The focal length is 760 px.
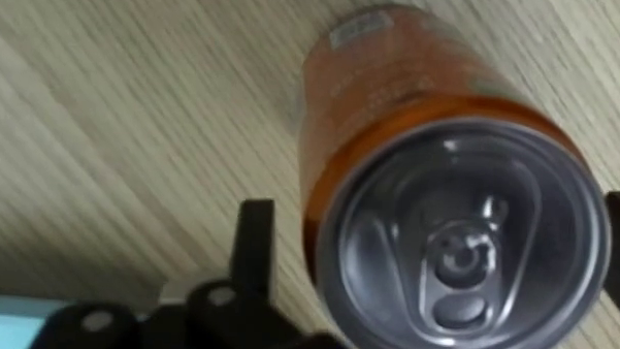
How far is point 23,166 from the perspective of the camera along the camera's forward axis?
23.5 centimetres

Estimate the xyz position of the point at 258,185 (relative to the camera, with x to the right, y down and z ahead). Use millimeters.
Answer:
(-17, 3, 241)

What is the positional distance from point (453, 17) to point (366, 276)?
11.1cm

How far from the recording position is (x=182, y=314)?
0.397ft

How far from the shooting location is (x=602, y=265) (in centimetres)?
14.2

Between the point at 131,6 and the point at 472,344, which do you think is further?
the point at 131,6

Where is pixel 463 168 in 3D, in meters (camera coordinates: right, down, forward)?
(0.027, -0.001, 0.135)

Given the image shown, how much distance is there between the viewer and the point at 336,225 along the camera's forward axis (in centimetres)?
13.7

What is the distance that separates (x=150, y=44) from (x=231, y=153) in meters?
0.041

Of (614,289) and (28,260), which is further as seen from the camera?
(28,260)

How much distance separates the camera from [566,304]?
14.4cm

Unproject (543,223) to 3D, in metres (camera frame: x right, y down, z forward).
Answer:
(0.043, 0.009, 0.140)

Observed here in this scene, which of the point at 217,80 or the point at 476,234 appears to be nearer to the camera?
the point at 476,234

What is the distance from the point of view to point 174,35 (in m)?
0.222

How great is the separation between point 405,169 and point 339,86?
0.127 feet

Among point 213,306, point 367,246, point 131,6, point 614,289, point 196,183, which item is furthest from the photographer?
point 196,183

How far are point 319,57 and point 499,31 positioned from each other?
0.060 m

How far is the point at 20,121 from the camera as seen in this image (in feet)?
0.753

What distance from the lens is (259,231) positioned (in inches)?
5.67

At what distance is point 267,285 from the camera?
13.0 cm

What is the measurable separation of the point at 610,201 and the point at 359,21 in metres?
0.083

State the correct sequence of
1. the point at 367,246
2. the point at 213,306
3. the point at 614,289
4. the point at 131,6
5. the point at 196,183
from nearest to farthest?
the point at 213,306 → the point at 367,246 → the point at 614,289 → the point at 131,6 → the point at 196,183

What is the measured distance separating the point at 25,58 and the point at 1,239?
6.2cm
